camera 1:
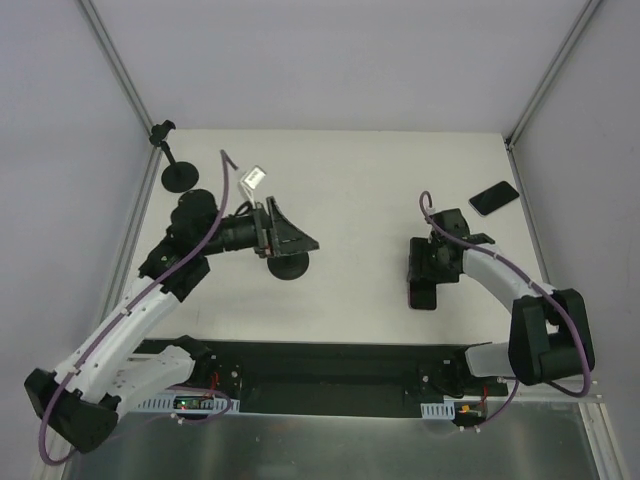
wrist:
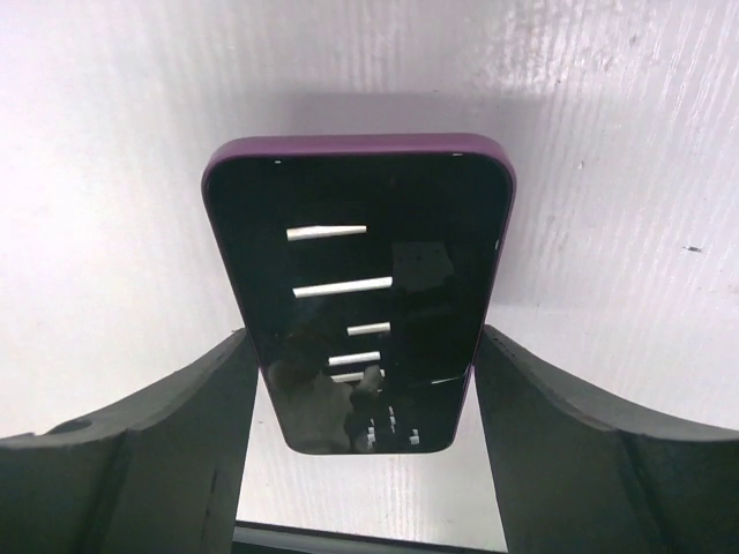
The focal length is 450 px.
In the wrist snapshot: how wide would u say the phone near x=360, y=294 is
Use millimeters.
It's about 70 millimeters across.
